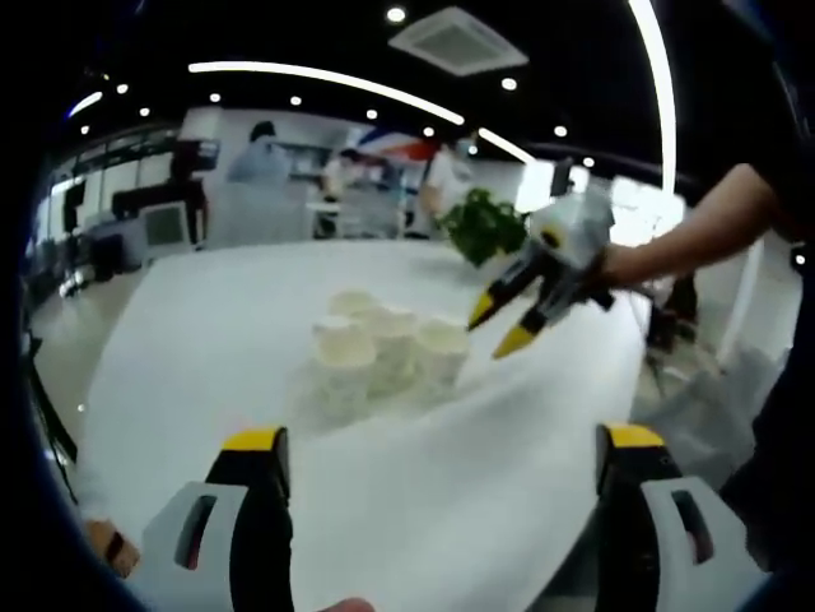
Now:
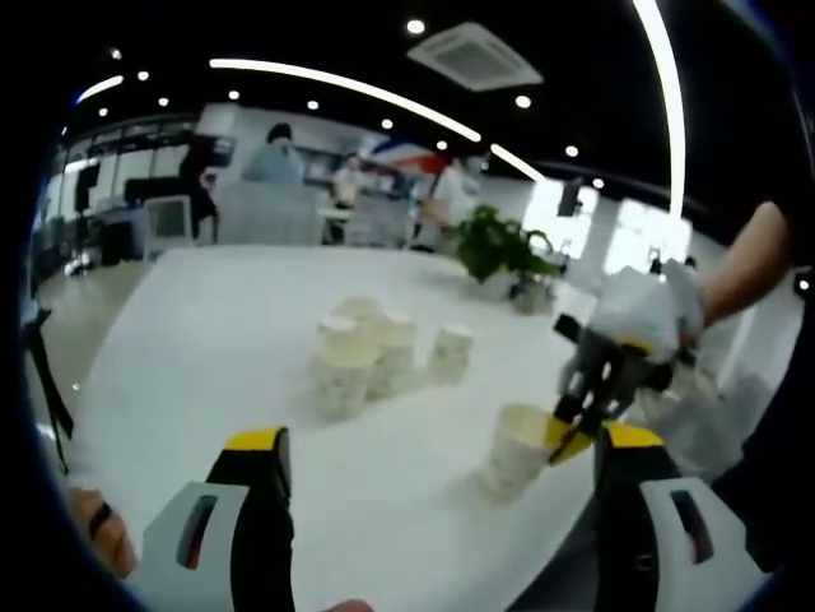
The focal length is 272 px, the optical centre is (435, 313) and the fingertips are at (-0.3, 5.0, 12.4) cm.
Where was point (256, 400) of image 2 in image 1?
[255, 408]
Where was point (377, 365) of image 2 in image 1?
[378, 360]
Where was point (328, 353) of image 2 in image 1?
[325, 354]
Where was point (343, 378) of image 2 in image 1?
[343, 379]
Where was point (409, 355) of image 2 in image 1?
[410, 346]
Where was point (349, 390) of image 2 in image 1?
[350, 392]
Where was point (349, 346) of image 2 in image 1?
[346, 345]
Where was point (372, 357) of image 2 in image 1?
[370, 355]
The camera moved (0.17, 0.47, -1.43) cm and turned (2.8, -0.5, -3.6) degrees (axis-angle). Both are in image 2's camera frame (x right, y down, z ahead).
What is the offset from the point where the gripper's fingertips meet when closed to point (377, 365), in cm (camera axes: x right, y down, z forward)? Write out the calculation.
In image 1: (378, 360)
Lens distortion: small
With the camera's turn undone = (378, 360) rotated by (-2.8, 0.5, 3.6) degrees = (377, 370)
Disparity in y = 370 - 365 = 5 px, too small to triangulate
Depth by eye ≈ 31.7 cm
Right of the camera ≈ -6.9 cm
Down from the camera ≈ 6.2 cm
From the fingertips = (right, down, depth) - fingertips = (-6.9, 6.2, 31.7) - (-0.3, 5.0, 12.4) = (-6.6, 1.2, 19.3) cm
Is that point where the fingertips would close? no
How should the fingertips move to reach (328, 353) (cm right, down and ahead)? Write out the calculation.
In image 1: (325, 354)
Lens distortion: small
With the camera's turn undone = (325, 354) rotated by (-2.8, 0.5, 3.6) degrees = (324, 361)
Disparity in y = 361 - 353 = 8 px, too small to triangulate
Depth by eye ≈ 27.1 cm
Right of the camera ≈ -11.4 cm
Down from the camera ≈ 4.3 cm
From the fingertips = (right, down, depth) - fingertips = (-11.4, 4.3, 27.1) - (-0.3, 5.0, 12.4) = (-11.1, -0.7, 14.7) cm
Is that point where the fingertips would close? no
